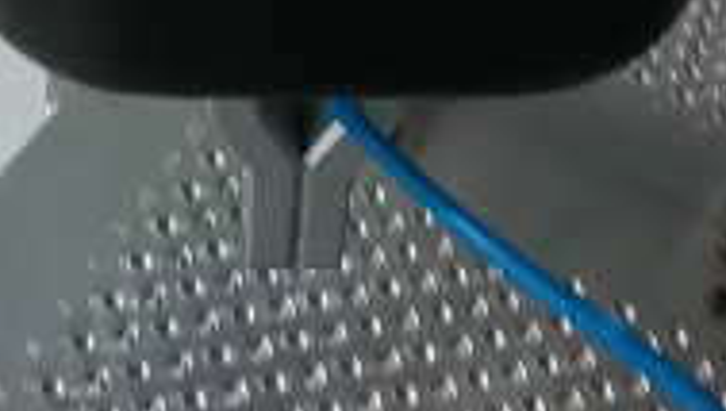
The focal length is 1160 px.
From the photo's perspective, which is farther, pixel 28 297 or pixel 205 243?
pixel 205 243

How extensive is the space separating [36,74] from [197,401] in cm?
17.2

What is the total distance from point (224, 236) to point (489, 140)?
0.131 meters

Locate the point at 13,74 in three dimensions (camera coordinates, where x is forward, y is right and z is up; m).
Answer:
(0.463, -0.142, 0.053)

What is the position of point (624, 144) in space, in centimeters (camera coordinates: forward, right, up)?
(50.9, 10.8, 2.6)

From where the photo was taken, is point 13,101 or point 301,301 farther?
point 13,101

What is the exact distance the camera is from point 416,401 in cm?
39.2

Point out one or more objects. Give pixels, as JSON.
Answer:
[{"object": "blue cable", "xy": [624, 339]}]

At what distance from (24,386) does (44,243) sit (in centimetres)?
5.7

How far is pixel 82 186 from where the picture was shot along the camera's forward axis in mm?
410

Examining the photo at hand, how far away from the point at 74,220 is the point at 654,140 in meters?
0.254

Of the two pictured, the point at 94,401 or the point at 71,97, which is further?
the point at 71,97

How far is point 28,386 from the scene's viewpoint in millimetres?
353

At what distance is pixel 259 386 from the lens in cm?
37.7

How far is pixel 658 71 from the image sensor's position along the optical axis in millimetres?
550

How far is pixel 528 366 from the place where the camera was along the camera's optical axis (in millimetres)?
415

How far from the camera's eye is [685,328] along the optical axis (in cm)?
44.9

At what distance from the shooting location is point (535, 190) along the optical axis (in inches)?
18.73
